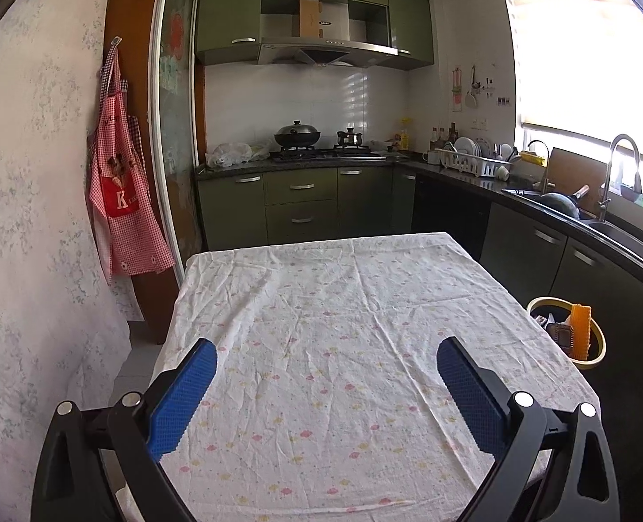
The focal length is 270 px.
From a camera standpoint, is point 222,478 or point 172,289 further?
point 172,289

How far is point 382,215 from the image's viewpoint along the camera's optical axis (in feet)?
6.15

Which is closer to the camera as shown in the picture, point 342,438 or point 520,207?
point 342,438

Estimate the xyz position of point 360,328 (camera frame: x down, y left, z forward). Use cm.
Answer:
(9.7, -5.7, 38.4)

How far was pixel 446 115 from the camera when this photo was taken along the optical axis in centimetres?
169.2

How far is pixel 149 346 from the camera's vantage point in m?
1.21

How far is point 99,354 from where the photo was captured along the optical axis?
701 mm

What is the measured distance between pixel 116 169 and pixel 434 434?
121.3 cm

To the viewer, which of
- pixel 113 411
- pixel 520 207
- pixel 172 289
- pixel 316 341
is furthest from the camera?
pixel 172 289

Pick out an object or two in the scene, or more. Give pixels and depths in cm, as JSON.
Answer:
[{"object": "bare tablecloth", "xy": [348, 352], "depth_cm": 34.1}]

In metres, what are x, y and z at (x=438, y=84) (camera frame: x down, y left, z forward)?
(-1.386, -0.911, 1.651)

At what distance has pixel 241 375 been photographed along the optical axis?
0.30m

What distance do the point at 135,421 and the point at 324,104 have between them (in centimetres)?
229.2

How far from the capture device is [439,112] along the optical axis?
175.2 centimetres

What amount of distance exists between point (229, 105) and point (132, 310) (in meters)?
1.59

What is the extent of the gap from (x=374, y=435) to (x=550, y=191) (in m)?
1.47

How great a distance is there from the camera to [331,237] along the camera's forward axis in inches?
72.58

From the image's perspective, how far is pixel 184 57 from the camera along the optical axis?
42.31 inches
